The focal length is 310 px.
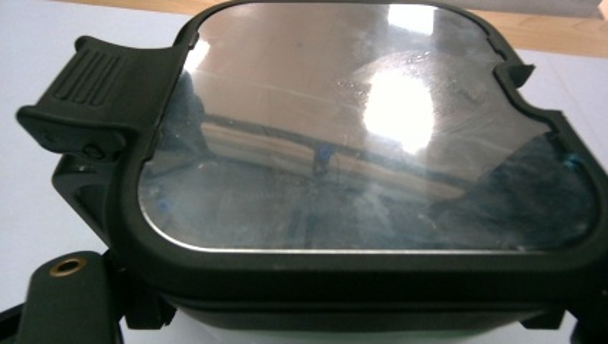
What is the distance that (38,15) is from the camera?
10.59 inches

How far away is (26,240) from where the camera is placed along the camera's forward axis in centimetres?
14.0

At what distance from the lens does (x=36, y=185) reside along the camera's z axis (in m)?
0.16

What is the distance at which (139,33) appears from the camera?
0.807ft

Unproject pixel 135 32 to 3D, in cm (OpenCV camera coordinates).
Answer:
(-13.4, -11.1, 24.7)

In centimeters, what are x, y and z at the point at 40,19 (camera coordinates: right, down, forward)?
(-22.3, -13.0, 26.4)

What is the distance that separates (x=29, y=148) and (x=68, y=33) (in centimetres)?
12.8

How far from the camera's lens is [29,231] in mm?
143

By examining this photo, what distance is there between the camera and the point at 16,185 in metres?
0.16

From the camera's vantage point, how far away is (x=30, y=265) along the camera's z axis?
0.13 metres

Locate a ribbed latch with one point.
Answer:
(96, 86)

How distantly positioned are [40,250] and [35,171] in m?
0.05

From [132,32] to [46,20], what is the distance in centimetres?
8.4

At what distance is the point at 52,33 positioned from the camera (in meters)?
0.25
